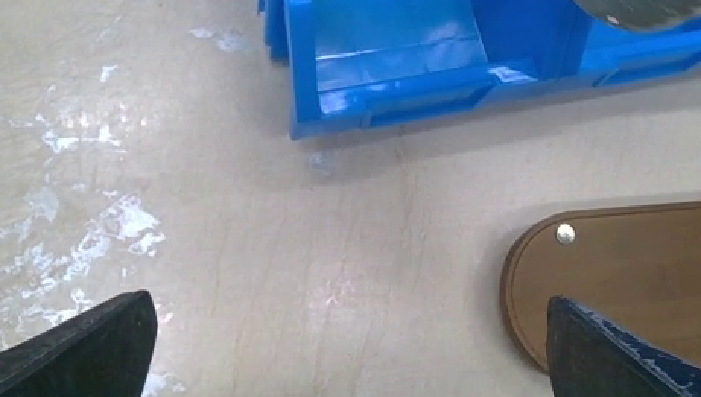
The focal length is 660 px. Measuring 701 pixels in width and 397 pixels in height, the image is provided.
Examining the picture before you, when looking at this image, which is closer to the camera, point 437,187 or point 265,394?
point 265,394

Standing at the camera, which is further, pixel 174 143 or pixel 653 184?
pixel 653 184

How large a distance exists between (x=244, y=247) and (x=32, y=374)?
27.8 centimetres

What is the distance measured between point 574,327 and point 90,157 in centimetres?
31.7

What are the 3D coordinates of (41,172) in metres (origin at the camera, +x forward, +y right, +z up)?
(0.368, -0.170, 0.014)

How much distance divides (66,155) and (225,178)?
0.088 m

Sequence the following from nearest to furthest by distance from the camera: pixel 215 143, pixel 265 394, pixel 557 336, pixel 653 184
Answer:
1. pixel 557 336
2. pixel 265 394
3. pixel 215 143
4. pixel 653 184

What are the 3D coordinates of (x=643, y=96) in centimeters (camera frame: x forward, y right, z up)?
(44.0, 20.1, 7.0)

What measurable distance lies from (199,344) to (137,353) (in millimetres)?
228

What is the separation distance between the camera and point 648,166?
428 mm

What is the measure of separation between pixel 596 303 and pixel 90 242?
0.287 meters

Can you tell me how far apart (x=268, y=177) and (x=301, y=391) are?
0.404 feet

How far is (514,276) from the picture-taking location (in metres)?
0.369

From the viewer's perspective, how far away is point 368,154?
0.400 m

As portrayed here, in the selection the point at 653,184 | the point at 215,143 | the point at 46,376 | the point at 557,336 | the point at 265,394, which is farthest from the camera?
the point at 653,184

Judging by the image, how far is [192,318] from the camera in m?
0.363

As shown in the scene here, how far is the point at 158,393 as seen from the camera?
1.156 ft

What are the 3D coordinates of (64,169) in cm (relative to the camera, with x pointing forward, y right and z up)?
(37.0, -15.8, 1.6)

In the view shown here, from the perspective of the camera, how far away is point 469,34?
0.427m

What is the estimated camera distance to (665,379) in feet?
0.297

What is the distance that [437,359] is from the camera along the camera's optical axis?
0.378m

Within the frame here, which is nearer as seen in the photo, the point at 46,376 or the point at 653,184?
the point at 46,376

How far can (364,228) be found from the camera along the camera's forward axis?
0.389 meters
